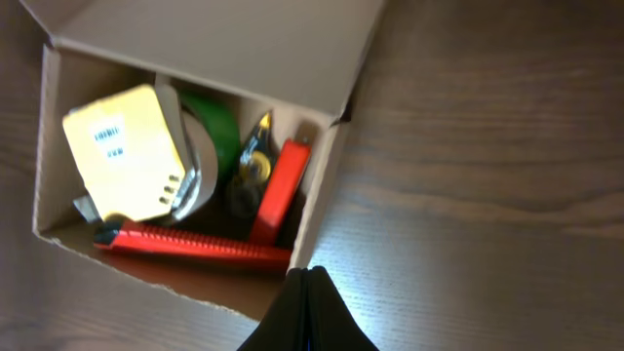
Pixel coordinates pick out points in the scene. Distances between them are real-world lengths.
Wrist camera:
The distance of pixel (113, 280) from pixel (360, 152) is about thirty centimetres.
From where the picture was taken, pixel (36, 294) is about thirty-seven centimetres away.
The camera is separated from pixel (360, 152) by twenty-seven centimetres.
